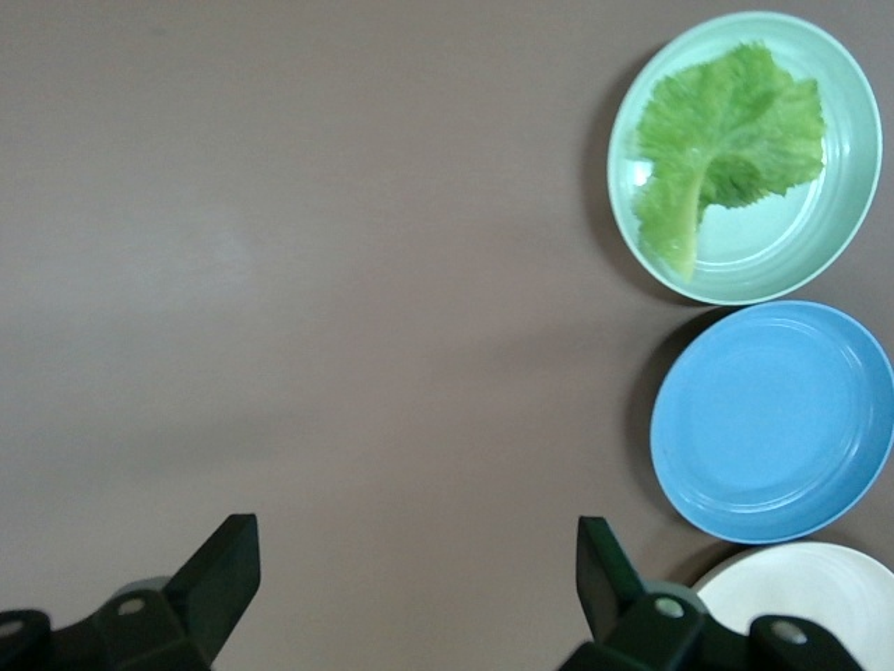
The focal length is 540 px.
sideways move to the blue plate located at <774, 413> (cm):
right: 27
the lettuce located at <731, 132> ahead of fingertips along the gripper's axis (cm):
23
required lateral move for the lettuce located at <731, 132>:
right
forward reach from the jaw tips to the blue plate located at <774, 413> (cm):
27
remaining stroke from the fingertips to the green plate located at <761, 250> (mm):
255
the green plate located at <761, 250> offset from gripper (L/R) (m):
right: 0.25
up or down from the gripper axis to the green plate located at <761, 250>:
up
